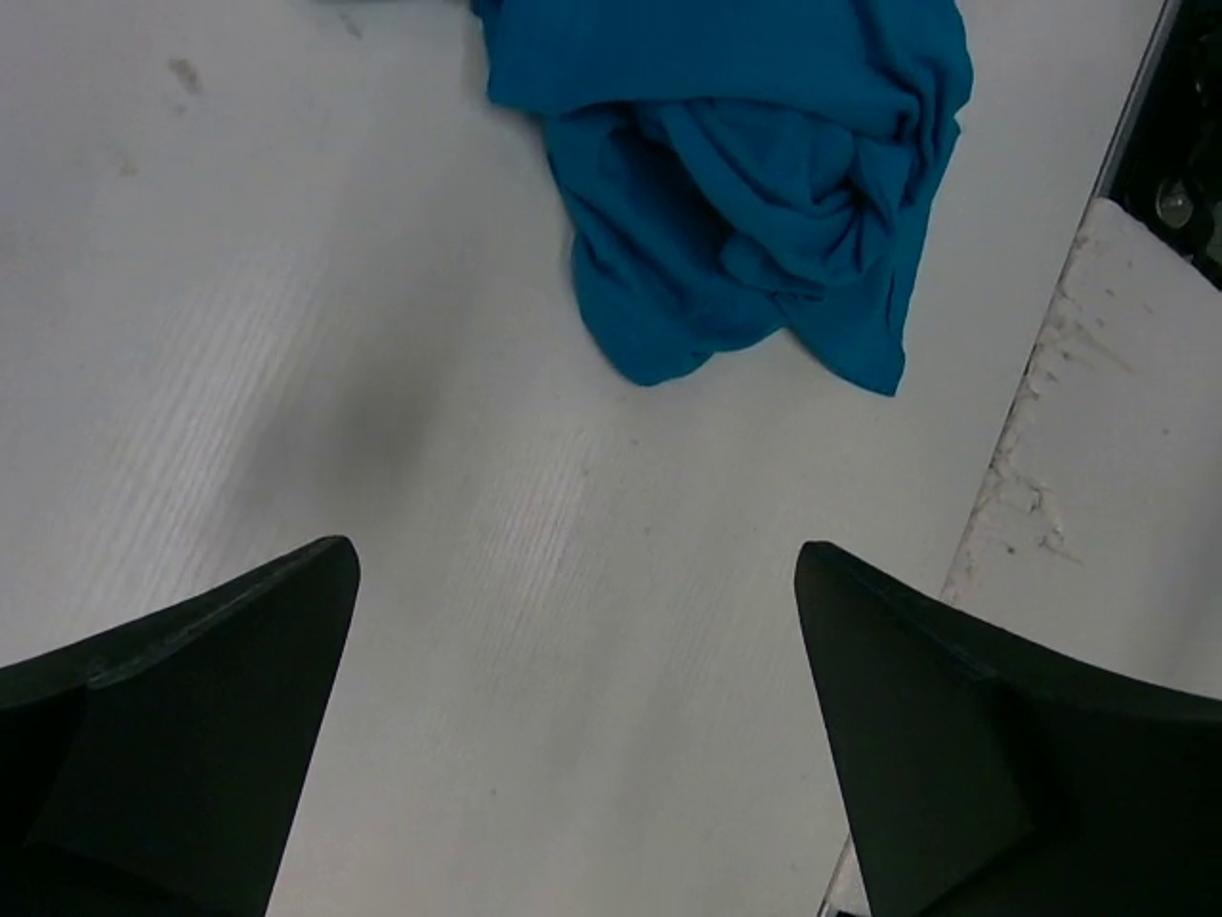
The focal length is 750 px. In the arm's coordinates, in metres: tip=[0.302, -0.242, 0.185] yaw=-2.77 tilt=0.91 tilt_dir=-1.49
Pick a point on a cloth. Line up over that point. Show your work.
Cloth: pixel (749, 153)
Spot straight below the gripper: (452, 503)
Gap right in the image ~ 0.090 m
Gap up in the image ~ 0.125 m
Image right, in the arm's axes = (cos(yaw), sin(yaw)) = (cos(-2.77), sin(-2.77)) = (-0.932, -0.363)
Image up, in the arm's axes = (-sin(yaw), cos(yaw)) = (0.363, -0.932)
Move = gap right * image right + gap up * image up = 0.090 * (-0.932, -0.363) + 0.125 * (0.363, -0.932) = (-0.039, -0.149) m
New position = tip + move = (0.302, -0.242) + (-0.039, -0.149) = (0.263, -0.391) m
Length of the move = sqrt((-0.039)**2 + (-0.149)**2) = 0.154 m
Lined up already (within 0.02 m)? 0.154 >= 0.02, so no
